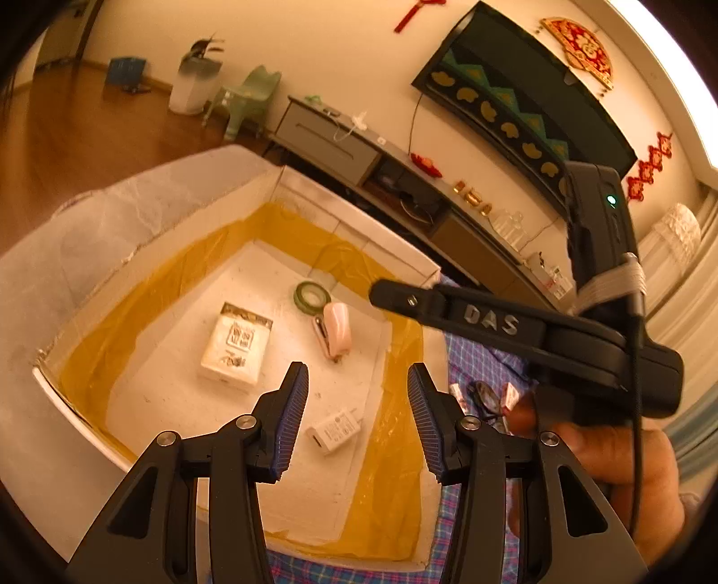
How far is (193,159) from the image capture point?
0.391 metres

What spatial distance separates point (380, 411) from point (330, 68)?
6.184ft

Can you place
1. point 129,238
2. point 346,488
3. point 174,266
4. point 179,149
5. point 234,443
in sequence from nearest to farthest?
1. point 234,443
2. point 174,266
3. point 346,488
4. point 129,238
5. point 179,149

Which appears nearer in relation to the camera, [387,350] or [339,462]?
[339,462]

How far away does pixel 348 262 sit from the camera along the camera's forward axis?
1.085 feet

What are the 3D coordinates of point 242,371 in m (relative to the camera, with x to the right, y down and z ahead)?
(-0.092, 0.060, 0.209)

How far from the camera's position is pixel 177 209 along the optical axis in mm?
308

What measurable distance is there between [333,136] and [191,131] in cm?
95.7

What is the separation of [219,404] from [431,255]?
1.624 meters

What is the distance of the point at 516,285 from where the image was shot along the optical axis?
145.3cm

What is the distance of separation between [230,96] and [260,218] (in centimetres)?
161.7

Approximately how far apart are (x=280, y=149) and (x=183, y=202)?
62.31 inches

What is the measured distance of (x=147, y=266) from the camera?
0.137 m

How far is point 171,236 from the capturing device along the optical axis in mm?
147

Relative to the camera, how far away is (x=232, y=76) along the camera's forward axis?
138.3 cm

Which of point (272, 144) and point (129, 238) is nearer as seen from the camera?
point (129, 238)

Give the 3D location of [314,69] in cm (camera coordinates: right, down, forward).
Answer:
(-25.9, -146.5, 131.3)

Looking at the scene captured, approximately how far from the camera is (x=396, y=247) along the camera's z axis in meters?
0.305

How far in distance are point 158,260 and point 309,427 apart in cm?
17.9

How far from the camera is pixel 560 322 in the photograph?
0.070 m

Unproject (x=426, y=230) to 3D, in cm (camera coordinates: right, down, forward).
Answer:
(40.1, -38.5, 150.3)

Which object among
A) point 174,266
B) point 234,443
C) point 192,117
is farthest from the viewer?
point 192,117
